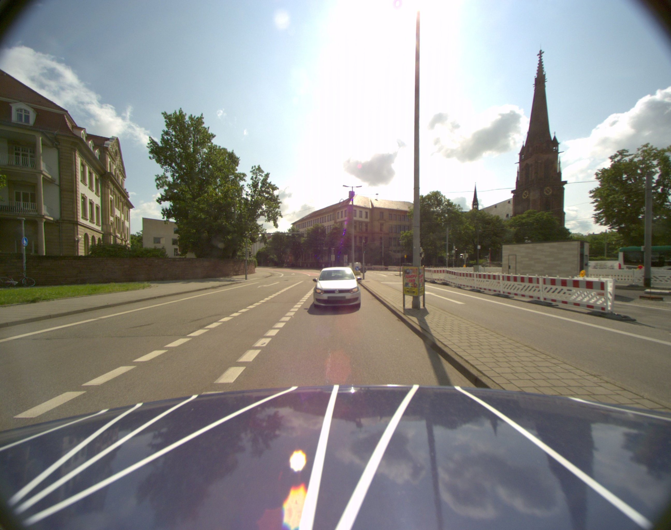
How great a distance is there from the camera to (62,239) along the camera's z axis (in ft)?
83.9

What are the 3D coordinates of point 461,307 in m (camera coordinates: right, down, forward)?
(4.51, 1.45, 8.48)

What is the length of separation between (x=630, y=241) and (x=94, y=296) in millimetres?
64783

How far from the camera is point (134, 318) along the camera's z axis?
8038 millimetres

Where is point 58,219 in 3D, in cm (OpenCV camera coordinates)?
(-3005, -520, 2548)

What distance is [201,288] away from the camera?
17046 mm

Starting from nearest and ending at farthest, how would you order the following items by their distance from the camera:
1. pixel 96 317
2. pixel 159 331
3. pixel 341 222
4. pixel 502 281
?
1. pixel 159 331
2. pixel 96 317
3. pixel 502 281
4. pixel 341 222

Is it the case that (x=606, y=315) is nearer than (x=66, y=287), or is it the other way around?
(x=606, y=315)

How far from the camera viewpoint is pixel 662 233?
33.4 metres

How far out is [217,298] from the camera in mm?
12503

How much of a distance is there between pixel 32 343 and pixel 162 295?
8.16 metres

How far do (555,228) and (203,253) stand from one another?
321ft

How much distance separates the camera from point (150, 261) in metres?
21.7

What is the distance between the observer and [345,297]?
7679 mm

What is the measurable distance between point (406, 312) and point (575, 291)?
583 cm

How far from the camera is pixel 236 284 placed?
70.3 feet

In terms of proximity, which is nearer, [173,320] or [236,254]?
[173,320]

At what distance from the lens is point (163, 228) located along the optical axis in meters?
72.3

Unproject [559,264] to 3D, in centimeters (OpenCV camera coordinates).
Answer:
(1311, -18, 1389)

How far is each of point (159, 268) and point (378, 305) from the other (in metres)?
22.8

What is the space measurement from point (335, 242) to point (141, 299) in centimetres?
5392

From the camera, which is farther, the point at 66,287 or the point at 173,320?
the point at 66,287

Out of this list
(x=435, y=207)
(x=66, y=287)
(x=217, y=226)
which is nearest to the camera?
(x=66, y=287)
